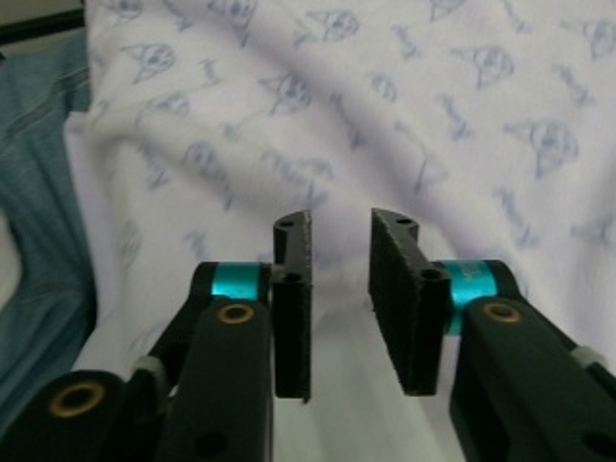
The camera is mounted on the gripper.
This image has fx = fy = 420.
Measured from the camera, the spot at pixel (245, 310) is 71 millimetres away.
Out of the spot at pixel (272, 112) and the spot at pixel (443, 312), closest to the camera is the spot at pixel (443, 312).
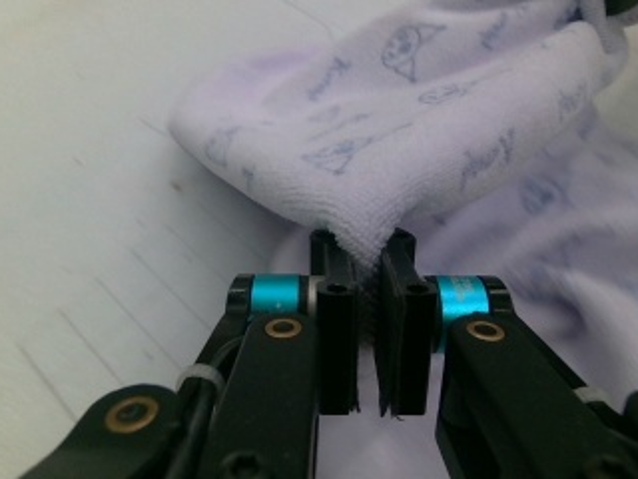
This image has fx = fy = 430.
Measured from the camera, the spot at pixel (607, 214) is 206 millimetres away.
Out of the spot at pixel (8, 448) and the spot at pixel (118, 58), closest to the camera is the spot at pixel (8, 448).
